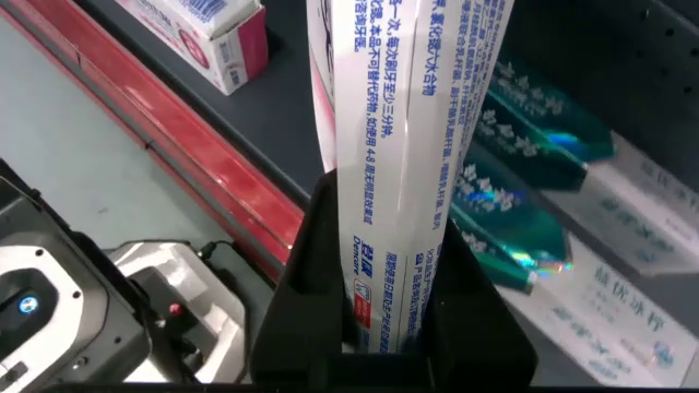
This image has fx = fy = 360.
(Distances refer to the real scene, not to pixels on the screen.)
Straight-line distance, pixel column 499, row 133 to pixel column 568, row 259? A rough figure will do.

About 98 mm

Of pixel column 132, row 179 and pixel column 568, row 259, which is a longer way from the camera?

Pixel column 132, row 179

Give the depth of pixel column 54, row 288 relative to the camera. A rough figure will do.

About 364 mm

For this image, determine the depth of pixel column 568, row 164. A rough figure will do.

About 246 mm

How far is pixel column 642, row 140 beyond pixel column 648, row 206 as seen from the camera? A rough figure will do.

About 60 mm

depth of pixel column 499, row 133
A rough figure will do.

About 261 mm

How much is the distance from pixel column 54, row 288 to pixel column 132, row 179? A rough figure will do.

About 926 mm

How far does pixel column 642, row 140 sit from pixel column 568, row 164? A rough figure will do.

About 114 mm

